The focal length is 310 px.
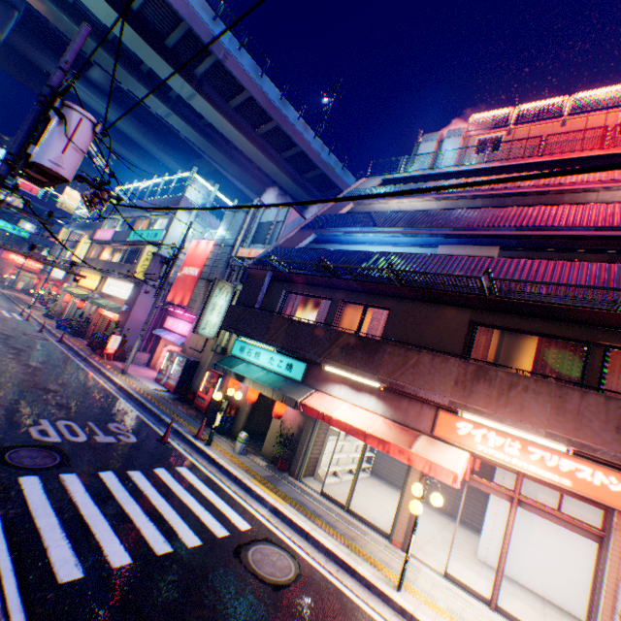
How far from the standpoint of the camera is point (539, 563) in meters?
9.11

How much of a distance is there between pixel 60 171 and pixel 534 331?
12525 mm

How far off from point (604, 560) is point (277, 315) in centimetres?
1078

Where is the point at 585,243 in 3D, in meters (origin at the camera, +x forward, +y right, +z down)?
(9.82, 8.70, -2.13)

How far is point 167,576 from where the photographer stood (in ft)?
17.4

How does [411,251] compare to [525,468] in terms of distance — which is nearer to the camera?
[525,468]

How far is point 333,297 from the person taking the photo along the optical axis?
12734mm

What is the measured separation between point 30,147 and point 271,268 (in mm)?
8245

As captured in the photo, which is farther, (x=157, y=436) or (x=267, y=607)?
(x=157, y=436)

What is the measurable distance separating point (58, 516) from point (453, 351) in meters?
10.1

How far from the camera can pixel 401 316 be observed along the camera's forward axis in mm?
10820

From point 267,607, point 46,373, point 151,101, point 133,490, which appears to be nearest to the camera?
point 267,607

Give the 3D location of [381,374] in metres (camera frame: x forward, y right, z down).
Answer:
(9.12, 2.10, 1.87)

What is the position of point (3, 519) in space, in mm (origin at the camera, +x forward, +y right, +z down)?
(5289, -5231, 3562)

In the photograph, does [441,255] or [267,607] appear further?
[441,255]

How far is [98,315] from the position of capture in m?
25.6

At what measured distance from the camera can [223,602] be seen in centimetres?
521

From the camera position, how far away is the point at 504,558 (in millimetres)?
7570

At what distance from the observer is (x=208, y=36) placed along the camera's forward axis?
949 inches

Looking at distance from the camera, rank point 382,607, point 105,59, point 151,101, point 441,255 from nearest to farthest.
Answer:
point 382,607 < point 441,255 < point 105,59 < point 151,101

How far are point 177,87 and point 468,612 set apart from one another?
1455 inches

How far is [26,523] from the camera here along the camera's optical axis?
538 centimetres

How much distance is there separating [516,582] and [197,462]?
10368mm
